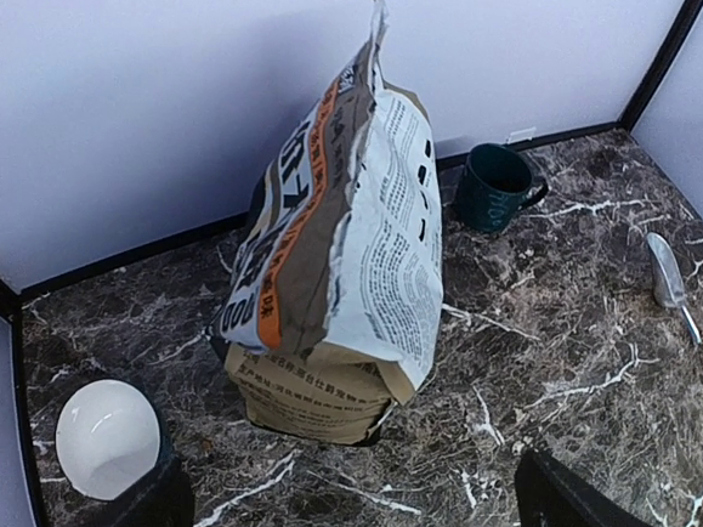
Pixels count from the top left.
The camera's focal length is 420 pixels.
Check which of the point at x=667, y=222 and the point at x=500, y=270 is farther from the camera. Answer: the point at x=667, y=222
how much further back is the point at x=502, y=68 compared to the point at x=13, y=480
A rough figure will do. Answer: about 200mm
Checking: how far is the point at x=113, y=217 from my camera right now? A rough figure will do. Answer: about 440mm
